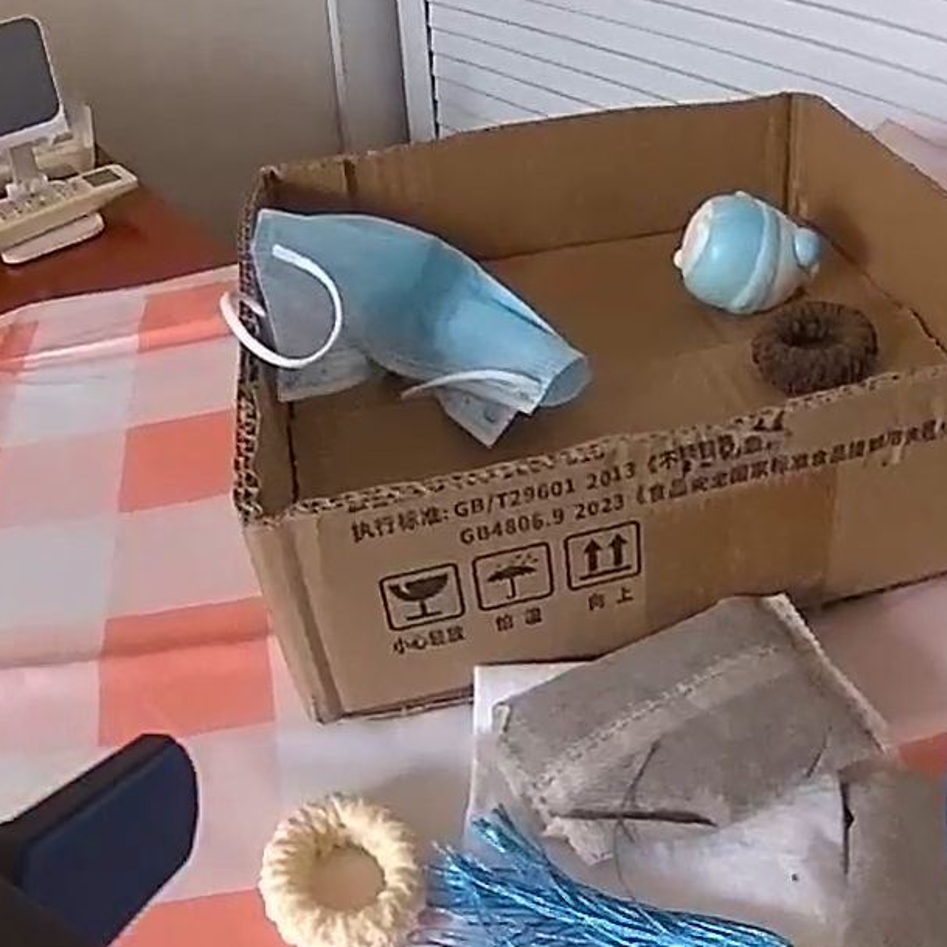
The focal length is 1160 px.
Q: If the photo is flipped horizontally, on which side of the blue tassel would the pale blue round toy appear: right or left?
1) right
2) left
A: 2
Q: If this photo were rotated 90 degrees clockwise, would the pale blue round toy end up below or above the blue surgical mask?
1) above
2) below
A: 2
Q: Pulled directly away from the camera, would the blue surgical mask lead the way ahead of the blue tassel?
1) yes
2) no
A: 1
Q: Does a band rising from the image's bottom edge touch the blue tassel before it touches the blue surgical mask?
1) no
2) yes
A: 2
